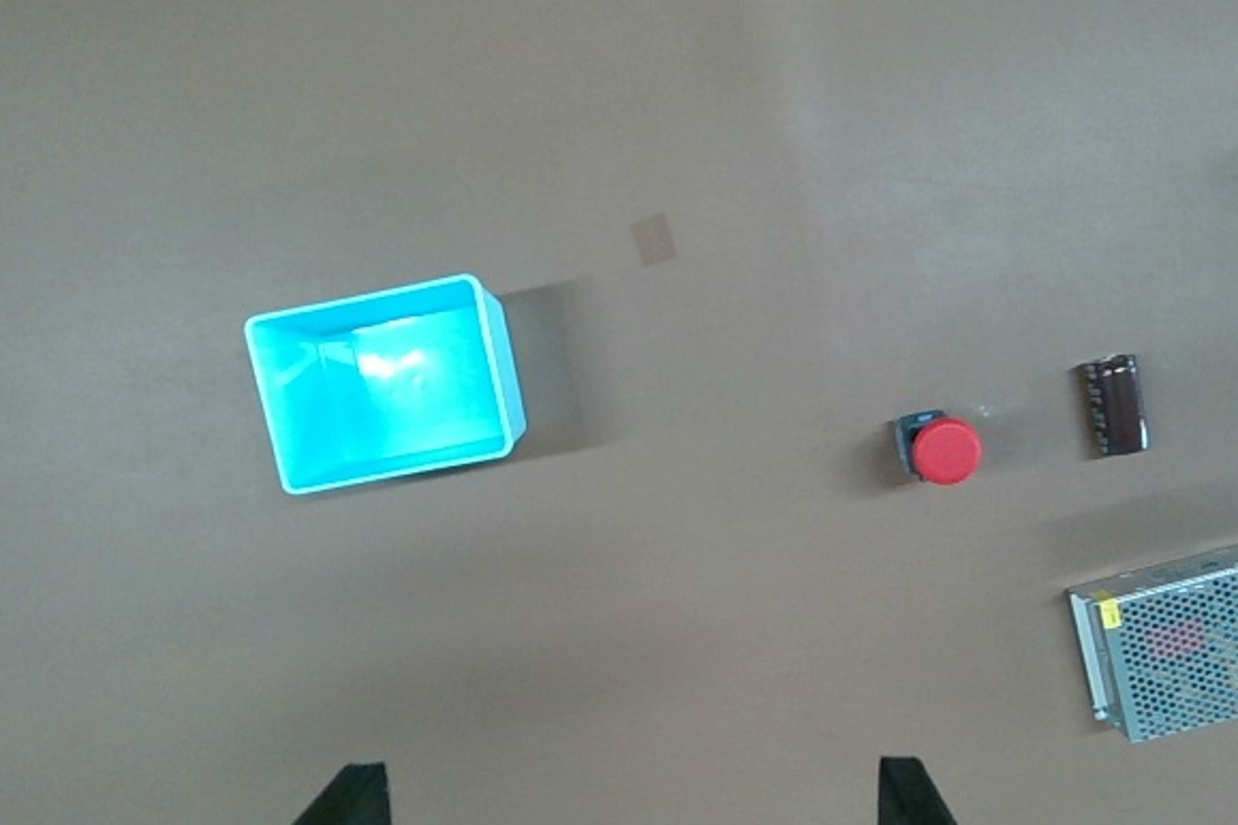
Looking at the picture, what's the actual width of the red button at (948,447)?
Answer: 4.0 cm
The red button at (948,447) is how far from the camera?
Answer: 47.6 cm
